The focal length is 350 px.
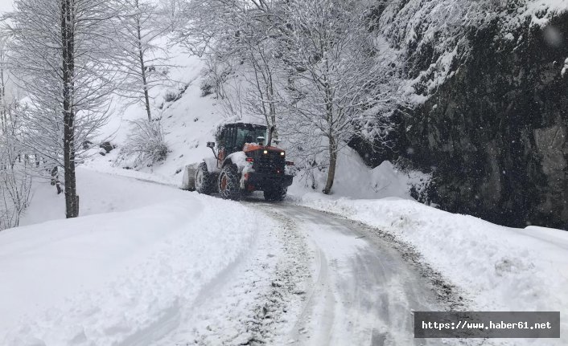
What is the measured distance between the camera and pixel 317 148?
568 inches

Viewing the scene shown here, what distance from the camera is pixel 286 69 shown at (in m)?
14.4

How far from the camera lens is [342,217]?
9.21m

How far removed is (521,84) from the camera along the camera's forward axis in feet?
30.0

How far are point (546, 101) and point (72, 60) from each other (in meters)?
12.3

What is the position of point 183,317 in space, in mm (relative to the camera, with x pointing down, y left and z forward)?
(1405, 972, 3359)

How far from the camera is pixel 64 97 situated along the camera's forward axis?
957 centimetres

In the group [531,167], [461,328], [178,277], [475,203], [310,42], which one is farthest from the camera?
[310,42]

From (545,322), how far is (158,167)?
76.0 feet

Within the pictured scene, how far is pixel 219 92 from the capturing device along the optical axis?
25.2 metres

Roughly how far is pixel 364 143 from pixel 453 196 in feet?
17.0

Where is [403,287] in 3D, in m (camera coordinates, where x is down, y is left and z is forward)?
(1.38, -1.44, 4.16)

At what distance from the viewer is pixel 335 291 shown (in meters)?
3.98

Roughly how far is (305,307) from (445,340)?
51.8 inches

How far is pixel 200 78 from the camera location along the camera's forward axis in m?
29.2

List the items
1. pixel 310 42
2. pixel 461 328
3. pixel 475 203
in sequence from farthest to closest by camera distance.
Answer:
pixel 310 42, pixel 475 203, pixel 461 328

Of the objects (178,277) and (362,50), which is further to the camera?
(362,50)

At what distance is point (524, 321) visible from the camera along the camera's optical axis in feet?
10.8

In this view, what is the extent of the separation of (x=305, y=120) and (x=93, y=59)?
24.1 ft

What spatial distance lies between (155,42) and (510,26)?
4128cm

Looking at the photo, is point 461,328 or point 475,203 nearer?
point 461,328

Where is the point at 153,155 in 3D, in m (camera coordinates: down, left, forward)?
(-1.22, 9.04, 23.94)
